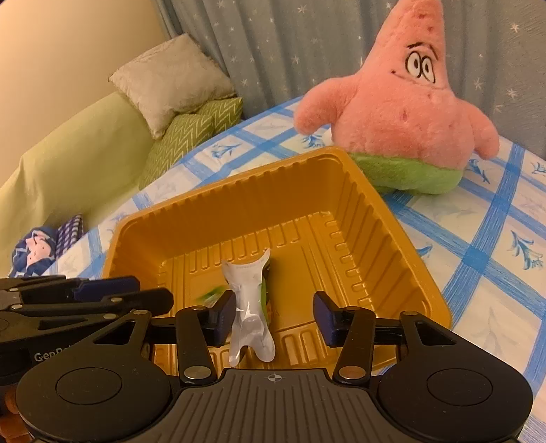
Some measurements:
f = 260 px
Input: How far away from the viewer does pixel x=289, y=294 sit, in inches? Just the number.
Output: 9.4
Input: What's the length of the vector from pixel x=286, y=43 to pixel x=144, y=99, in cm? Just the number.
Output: 60.7
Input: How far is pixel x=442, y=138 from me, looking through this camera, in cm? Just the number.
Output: 20.0
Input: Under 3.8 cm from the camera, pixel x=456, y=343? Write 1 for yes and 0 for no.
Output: 0
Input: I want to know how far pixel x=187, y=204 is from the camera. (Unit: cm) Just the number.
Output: 27.5
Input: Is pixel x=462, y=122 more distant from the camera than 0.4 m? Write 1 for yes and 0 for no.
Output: 0
